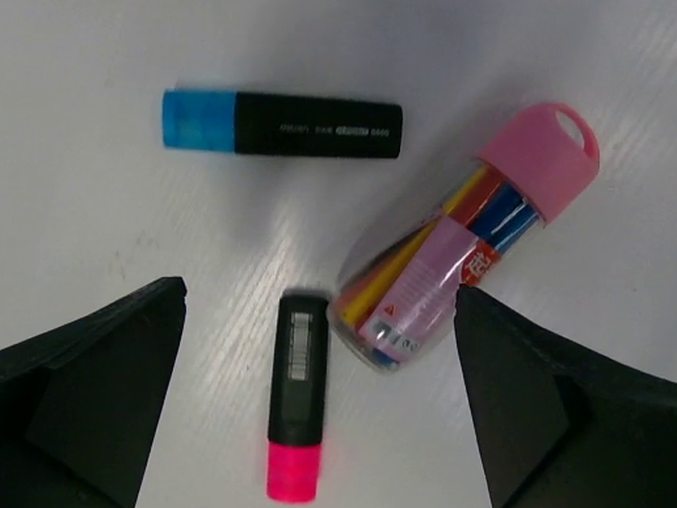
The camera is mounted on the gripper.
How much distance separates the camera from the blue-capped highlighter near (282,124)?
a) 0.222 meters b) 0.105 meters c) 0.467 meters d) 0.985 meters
a) 0.222 meters

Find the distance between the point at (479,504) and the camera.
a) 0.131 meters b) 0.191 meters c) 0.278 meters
c) 0.278 meters

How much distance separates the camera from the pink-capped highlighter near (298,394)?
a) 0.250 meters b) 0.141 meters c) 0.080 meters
a) 0.250 meters

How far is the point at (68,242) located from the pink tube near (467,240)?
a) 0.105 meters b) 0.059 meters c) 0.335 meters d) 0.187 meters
d) 0.187 meters

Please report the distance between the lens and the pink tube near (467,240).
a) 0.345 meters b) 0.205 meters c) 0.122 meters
b) 0.205 meters

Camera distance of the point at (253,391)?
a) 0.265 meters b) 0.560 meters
a) 0.265 meters

